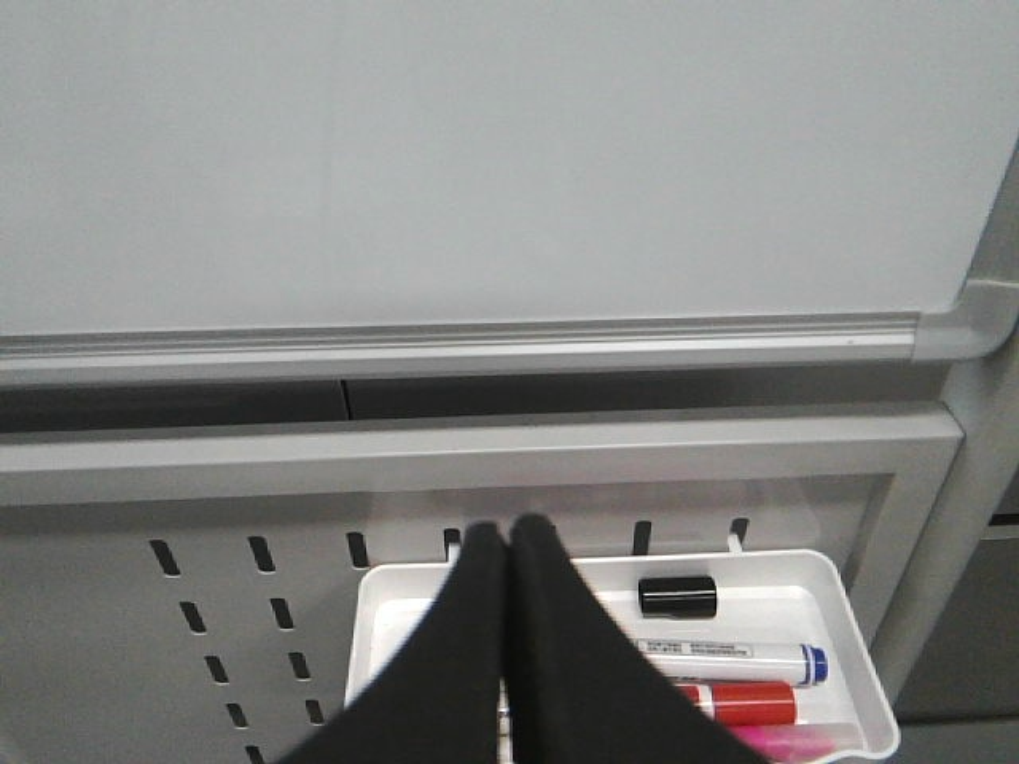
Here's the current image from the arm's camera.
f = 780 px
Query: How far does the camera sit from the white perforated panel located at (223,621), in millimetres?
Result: 355 mm.
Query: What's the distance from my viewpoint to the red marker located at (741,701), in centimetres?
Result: 29.0 cm.
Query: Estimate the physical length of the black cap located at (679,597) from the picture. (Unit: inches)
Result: 1.3 in.
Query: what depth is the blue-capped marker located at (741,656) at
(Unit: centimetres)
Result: 30.5 cm.
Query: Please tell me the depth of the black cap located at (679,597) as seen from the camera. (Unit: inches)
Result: 13.0 in.
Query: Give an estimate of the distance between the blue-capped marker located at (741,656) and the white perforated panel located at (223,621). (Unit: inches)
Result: 8.9 in.
